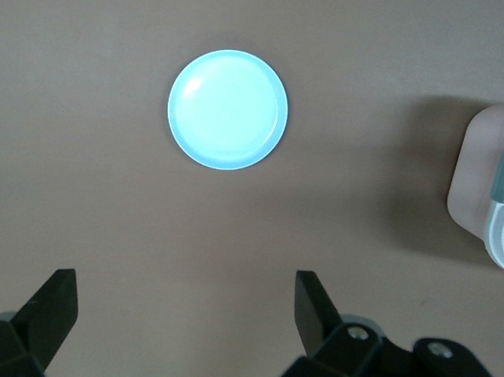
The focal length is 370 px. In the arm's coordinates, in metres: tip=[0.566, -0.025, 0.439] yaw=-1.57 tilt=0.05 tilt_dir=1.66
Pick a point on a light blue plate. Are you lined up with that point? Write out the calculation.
Light blue plate: pixel (228, 99)
Where the gripper would land: (217, 165)
Gap right in the picture ~ 0.019 m
Gap up in the picture ~ 0.105 m
Picture right, in the arm's axes = (cos(yaw), sin(yaw)) = (cos(-1.57), sin(-1.57)) = (0.001, -1.000)
Picture up, in the arm's axes = (-sin(yaw), cos(yaw)) = (1.000, 0.001)
Move = gap right * picture right + gap up * picture up = 0.019 * (0.001, -1.000) + 0.105 * (1.000, 0.001) = (0.105, -0.019) m
Target = tip + move = (0.566, -0.025) + (0.105, -0.019) = (0.671, -0.044) m
Distance to move = sqrt(0.105**2 + (-0.019)**2) = 0.107 m
Lined up (within 0.02 m)? 0.107 >= 0.02, so no
